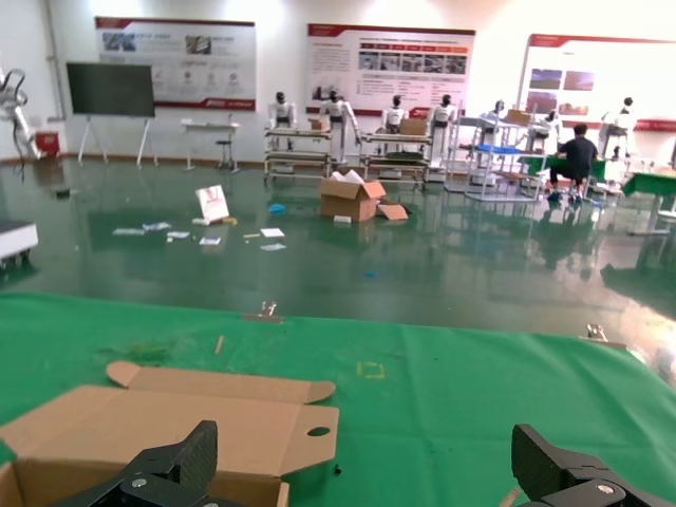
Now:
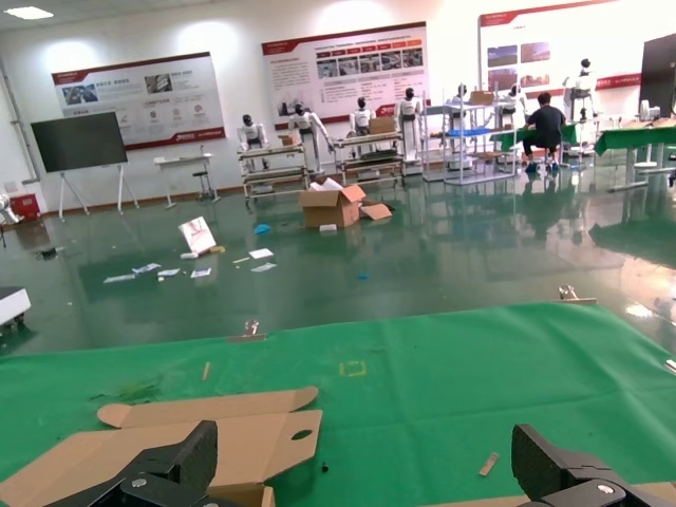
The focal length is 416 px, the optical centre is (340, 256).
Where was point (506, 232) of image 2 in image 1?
[517, 256]
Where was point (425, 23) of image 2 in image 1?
[474, 32]
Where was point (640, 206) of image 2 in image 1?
[656, 254]
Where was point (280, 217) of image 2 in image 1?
[296, 199]
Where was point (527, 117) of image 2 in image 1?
[559, 145]
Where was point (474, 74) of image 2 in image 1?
[514, 92]
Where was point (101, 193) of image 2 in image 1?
[123, 144]
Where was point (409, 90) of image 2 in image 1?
[446, 96]
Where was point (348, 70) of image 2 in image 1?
[389, 65]
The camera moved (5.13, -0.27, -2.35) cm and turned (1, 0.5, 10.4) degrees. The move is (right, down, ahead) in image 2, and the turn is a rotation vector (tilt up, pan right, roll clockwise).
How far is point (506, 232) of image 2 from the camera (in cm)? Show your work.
Match in image 1: (517, 256)
Lens distortion: small
Without the rotation = (517, 256) rotated by (-1, -0.5, -10.4) degrees = (510, 232)
Shift in x = 510 − 506 = 4 px, too small to triangulate
Estimated depth ≈ 396.4 cm
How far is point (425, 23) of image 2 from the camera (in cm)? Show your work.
Match in image 1: (474, 32)
Lens distortion: small
Without the rotation = (474, 32) rotated by (-1, -0.5, -10.4) degrees = (427, 22)
Shift in x = 427 − 425 = 2 px, too small to triangulate
Estimated depth ≈ 657.2 cm
